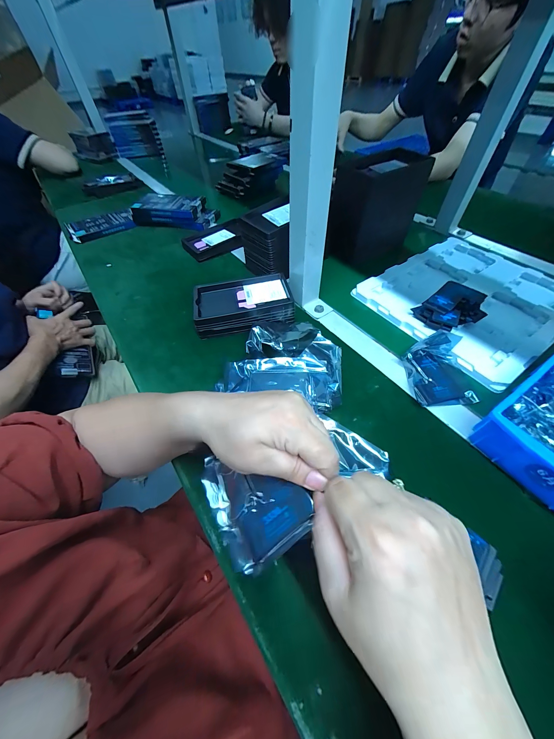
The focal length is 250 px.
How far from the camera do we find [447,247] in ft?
1.869

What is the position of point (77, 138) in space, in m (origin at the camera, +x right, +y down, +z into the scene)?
(-0.893, -1.034, 1.139)

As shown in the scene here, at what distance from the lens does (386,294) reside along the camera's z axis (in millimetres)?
483

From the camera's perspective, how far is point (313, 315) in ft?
1.499

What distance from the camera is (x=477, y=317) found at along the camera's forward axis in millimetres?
400

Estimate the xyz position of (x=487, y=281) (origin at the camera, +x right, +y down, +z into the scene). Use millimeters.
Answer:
(405, -169, 489)

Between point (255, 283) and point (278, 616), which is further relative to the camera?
point (255, 283)

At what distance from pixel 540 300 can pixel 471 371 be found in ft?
0.796

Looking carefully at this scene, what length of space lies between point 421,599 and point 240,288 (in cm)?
43.9

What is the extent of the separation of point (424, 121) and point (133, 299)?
1.345m

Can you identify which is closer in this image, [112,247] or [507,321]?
[507,321]

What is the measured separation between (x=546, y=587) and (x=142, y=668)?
33.7 centimetres

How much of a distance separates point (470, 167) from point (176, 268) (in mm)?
671

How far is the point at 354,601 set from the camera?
0.116 m

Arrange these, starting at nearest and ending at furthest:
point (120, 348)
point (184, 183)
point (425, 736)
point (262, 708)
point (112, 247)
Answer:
point (425, 736) < point (262, 708) < point (120, 348) < point (112, 247) < point (184, 183)

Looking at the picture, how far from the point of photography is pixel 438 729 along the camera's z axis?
9.8 cm

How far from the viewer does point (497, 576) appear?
8.16 inches

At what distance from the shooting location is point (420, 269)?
1.716 ft

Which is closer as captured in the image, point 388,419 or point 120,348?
point 388,419

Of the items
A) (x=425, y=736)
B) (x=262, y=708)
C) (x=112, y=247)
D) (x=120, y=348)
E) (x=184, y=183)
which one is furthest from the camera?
(x=184, y=183)

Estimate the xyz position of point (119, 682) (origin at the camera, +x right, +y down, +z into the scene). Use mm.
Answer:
(-105, 209, 170)

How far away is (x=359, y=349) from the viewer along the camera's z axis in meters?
0.400

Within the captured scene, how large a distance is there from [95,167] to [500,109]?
4.791 ft
